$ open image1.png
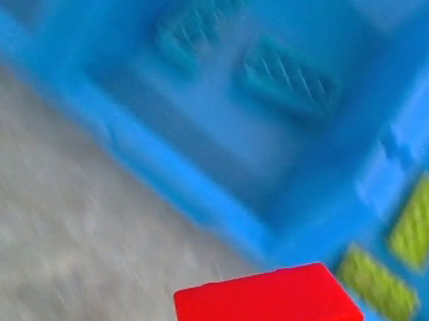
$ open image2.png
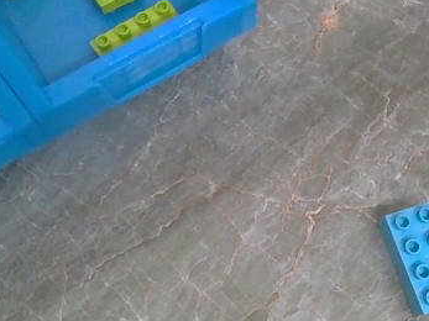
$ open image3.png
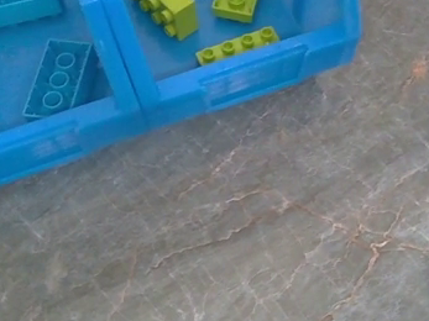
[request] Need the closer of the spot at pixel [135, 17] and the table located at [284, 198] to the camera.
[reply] The table located at [284, 198]
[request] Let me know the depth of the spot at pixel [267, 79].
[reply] 33.1 centimeters
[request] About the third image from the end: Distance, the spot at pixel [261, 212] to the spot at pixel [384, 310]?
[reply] 10.6 centimeters
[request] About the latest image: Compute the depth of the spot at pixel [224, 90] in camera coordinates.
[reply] 32.4 centimeters
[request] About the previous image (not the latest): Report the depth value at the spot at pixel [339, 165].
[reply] 32.5 centimeters
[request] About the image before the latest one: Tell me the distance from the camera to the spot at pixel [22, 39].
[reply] 36.4 centimeters
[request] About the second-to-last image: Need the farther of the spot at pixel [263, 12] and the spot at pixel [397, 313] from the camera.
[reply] The spot at pixel [263, 12]
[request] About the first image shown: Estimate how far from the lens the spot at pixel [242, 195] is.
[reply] 31.6 centimeters
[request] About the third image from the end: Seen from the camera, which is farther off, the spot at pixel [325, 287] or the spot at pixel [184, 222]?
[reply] The spot at pixel [184, 222]
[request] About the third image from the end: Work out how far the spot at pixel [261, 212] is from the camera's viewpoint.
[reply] 31.6 centimeters
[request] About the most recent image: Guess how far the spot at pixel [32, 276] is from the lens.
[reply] 32.0 centimeters
